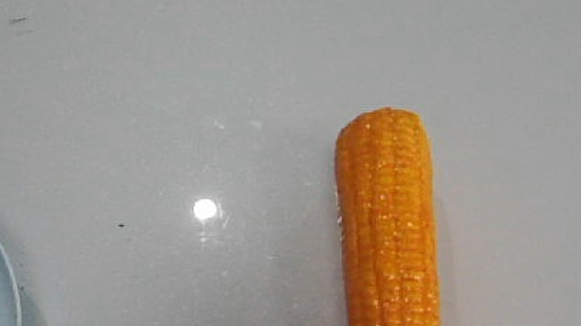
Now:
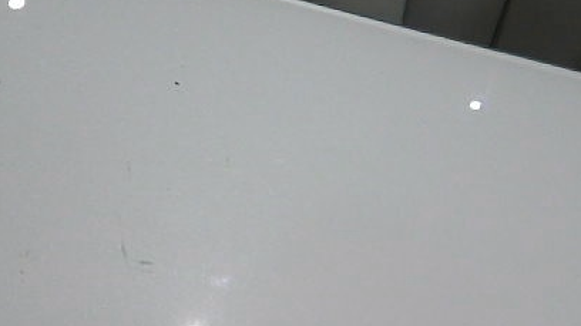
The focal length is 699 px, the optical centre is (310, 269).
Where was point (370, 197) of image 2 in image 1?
out of view
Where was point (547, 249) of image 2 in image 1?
out of view
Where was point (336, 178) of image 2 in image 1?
out of view
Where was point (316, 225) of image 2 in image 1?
out of view
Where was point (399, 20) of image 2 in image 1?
out of view
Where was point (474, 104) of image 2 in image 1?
out of view
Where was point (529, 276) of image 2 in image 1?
out of view
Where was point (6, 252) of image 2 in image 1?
out of view
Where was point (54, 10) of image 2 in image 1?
out of view
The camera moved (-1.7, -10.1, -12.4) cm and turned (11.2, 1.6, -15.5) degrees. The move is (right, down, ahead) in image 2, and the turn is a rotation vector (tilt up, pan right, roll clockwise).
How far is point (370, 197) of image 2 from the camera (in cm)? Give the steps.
Match in image 1: out of view, so can't triangulate
Estimated depth ≈ 62.9 cm
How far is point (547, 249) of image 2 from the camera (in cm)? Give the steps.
Match in image 1: out of view, so can't triangulate
Estimated depth ≈ 61.4 cm
